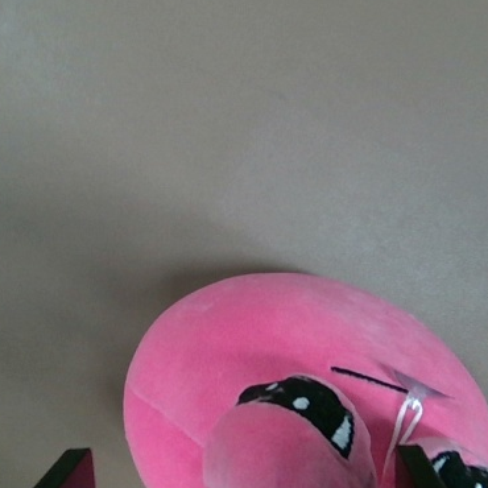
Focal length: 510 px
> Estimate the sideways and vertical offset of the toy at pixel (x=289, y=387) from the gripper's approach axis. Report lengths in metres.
The gripper should go 0.014 m right and 0.021 m up.
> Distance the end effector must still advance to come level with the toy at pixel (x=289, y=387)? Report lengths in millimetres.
6 mm ahead.
